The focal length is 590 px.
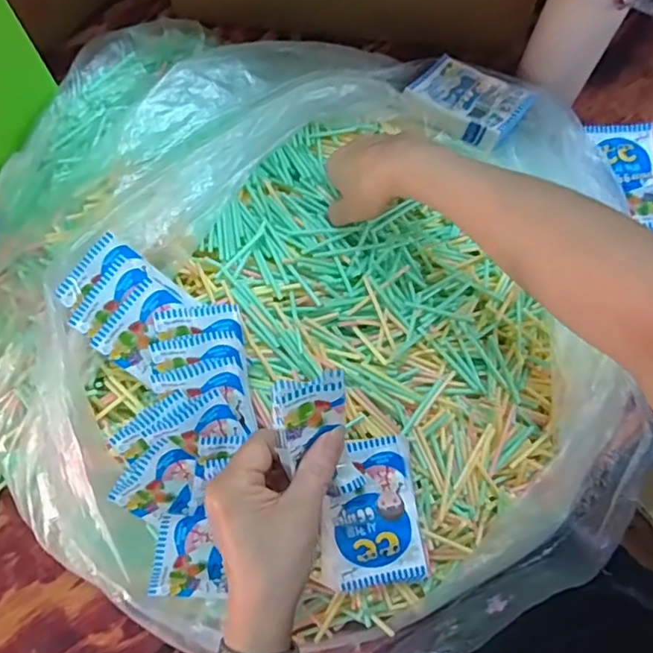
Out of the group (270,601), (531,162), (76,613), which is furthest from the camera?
(531,162)

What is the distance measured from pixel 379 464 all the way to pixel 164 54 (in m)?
0.434

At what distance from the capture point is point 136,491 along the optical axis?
42.2 centimetres

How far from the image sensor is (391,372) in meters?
0.473

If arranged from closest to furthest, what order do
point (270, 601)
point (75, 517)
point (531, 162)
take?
point (270, 601) → point (75, 517) → point (531, 162)

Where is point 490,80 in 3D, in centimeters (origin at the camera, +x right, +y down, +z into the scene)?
(16.0, -24.0, 58.3)

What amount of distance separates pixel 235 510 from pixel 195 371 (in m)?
0.129

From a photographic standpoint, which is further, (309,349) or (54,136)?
(54,136)

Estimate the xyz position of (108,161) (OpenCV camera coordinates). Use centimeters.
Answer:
(-18.1, -13.7, 48.5)

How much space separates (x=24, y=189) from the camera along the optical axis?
50.7 centimetres

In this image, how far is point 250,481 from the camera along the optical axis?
1.116 feet

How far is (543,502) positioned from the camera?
45.4cm

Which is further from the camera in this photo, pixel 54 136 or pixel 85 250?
pixel 54 136

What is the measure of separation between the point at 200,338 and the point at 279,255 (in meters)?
0.102

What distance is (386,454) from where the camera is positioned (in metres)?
0.449

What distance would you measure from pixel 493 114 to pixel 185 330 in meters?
0.350

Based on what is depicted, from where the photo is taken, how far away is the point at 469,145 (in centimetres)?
55.8

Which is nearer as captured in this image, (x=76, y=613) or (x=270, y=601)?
(x=270, y=601)

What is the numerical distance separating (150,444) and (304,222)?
0.230 m

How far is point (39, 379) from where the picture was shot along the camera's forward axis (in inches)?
16.69

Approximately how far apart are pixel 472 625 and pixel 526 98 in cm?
46.2

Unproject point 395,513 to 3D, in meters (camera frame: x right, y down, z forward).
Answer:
(0.052, 0.141, 0.442)

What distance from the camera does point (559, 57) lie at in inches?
22.18
